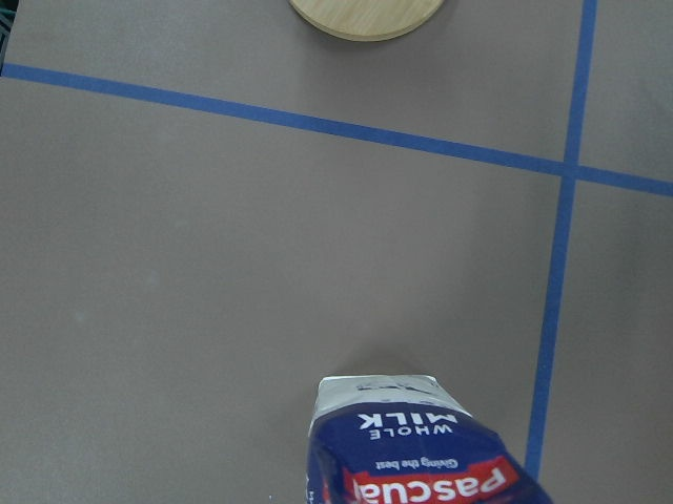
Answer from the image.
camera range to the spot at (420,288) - 32.5 cm
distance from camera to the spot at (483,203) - 33.2 cm
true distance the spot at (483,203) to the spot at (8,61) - 34.4 cm
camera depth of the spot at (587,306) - 32.5 cm
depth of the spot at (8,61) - 34.1 cm
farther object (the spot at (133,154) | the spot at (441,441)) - The spot at (133,154)
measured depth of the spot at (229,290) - 32.5 cm
